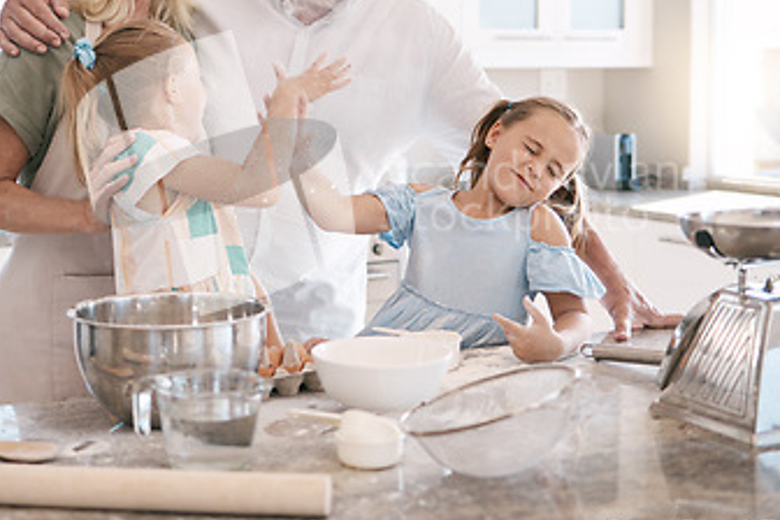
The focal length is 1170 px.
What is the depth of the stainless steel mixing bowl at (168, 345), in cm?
126.6
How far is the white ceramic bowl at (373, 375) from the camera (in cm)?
132.2
